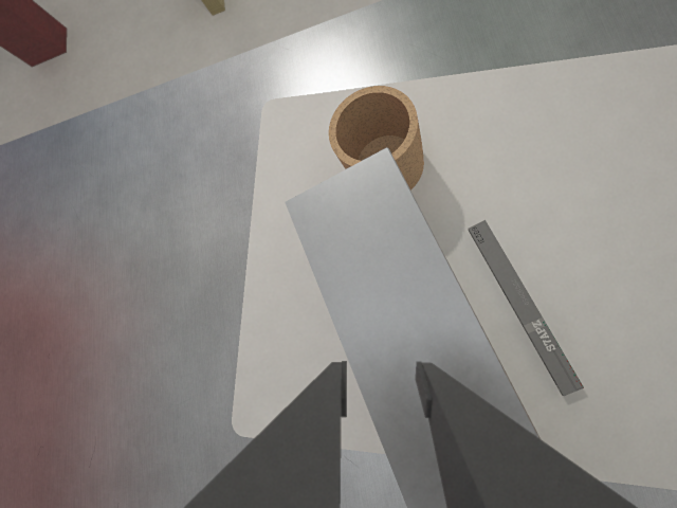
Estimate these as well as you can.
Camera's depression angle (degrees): 69 deg
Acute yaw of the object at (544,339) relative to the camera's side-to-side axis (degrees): 67 deg
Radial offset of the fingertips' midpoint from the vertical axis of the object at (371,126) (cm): 14 cm
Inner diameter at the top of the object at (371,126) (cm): 5 cm
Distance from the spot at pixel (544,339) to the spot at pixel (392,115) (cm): 17 cm
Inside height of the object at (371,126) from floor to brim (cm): 5 cm
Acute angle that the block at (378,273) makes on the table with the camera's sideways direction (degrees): 67 deg
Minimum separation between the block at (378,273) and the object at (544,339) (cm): 3 cm
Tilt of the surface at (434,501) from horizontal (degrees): 0 deg
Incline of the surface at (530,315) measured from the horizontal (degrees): 0 deg
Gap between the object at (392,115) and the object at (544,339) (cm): 5 cm
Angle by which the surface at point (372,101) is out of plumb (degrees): 0 deg
